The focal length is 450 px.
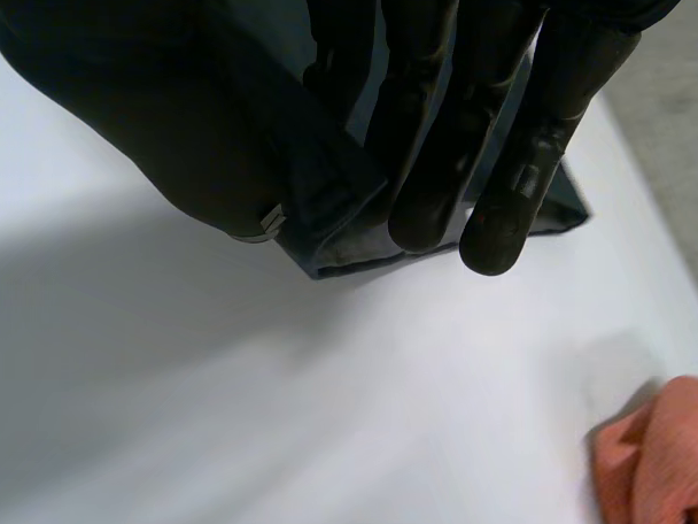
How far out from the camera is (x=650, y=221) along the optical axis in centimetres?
56.6

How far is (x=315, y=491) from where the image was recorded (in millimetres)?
189

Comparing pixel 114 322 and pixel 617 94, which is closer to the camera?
pixel 114 322

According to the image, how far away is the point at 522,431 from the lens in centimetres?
27.8

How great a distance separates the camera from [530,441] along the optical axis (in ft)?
0.915

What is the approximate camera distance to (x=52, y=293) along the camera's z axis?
0.516ft

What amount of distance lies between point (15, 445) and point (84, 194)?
9.0 cm

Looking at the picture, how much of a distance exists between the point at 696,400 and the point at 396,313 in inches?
10.38

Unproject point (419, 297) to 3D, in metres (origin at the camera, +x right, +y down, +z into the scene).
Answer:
(0.041, 0.020, 0.262)

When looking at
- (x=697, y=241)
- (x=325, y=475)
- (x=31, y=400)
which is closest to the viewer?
(x=31, y=400)

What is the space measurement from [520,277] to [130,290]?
265 millimetres

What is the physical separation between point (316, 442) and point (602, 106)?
2.010 ft

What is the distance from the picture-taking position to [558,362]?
326 millimetres

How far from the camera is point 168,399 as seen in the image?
0.168 m

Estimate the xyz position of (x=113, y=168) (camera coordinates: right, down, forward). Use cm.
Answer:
(-9.6, -3.8, 18.3)

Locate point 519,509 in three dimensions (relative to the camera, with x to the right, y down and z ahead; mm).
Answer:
(97, 141, 255)

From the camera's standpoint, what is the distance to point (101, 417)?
0.154 m

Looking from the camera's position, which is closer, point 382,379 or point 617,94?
point 382,379

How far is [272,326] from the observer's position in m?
0.201

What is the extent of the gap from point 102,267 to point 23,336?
3.4 cm

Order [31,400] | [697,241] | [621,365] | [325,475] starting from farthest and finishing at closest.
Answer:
[697,241], [621,365], [325,475], [31,400]

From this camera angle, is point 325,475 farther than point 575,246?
No

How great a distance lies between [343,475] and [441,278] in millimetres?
130
